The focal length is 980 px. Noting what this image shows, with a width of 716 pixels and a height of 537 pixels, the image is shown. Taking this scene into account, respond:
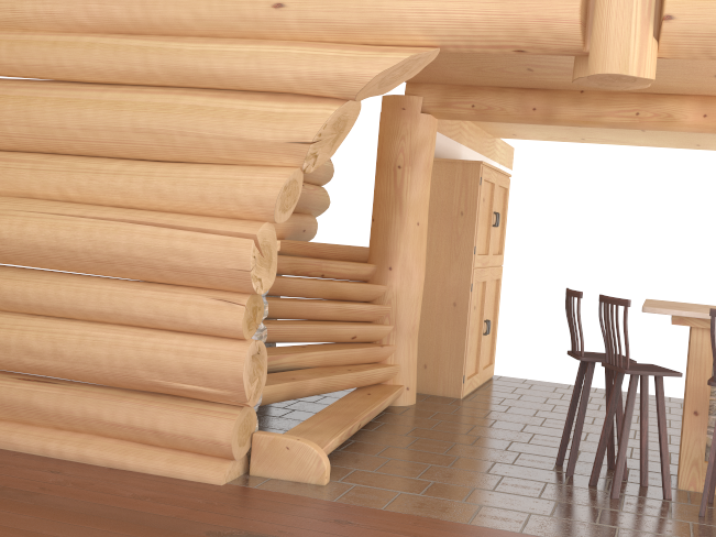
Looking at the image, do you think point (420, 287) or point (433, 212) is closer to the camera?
point (420, 287)

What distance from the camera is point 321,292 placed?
901 cm

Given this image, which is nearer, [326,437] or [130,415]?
[130,415]

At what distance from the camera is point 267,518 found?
17.9 ft

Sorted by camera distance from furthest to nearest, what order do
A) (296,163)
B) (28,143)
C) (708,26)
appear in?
1. (28,143)
2. (296,163)
3. (708,26)

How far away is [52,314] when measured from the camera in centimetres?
651

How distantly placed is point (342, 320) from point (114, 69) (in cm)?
354

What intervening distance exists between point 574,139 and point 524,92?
426cm

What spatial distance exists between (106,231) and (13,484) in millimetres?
1603

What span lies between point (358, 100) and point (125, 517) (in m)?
2.74

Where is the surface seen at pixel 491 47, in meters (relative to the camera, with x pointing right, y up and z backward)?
(0.78, 1.30, -5.67)

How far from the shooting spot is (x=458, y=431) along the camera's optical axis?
822 centimetres

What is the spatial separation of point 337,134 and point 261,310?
1226mm

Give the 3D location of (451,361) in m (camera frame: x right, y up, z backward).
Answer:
(0.95, -0.94, -9.89)

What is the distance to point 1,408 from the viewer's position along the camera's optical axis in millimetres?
6589

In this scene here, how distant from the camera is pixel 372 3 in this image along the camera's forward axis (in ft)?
18.8

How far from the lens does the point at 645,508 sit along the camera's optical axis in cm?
627

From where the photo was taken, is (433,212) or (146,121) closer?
(146,121)

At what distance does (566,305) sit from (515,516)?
1885 millimetres

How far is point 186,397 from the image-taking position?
633cm

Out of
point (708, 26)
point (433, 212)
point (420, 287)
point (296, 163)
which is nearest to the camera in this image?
point (708, 26)

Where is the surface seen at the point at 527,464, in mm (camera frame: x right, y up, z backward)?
(1250, -1446, -7224)

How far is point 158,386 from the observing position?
6238 mm
